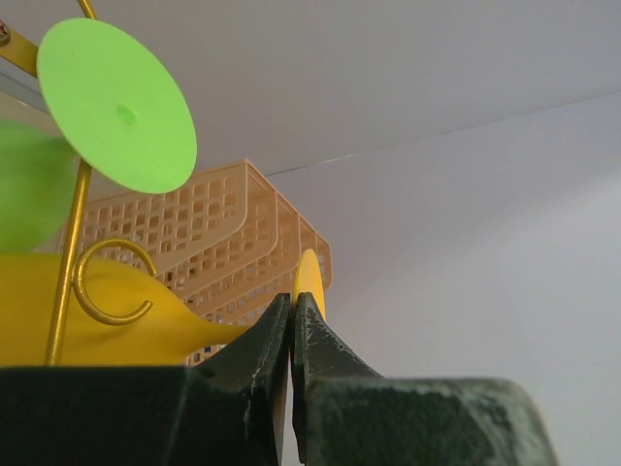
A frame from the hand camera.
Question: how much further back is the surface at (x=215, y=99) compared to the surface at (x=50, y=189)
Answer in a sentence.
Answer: Depth difference is 0.384 m.

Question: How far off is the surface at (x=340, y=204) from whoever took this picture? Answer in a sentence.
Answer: It's 0.804 m away.

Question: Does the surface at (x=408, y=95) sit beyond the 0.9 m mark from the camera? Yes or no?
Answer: No

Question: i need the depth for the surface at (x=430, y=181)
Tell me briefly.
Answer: Roughly 0.752 m.

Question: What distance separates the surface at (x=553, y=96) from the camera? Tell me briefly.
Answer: 0.665 m, roughly.

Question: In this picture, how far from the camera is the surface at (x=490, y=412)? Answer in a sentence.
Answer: Its depth is about 0.032 m.

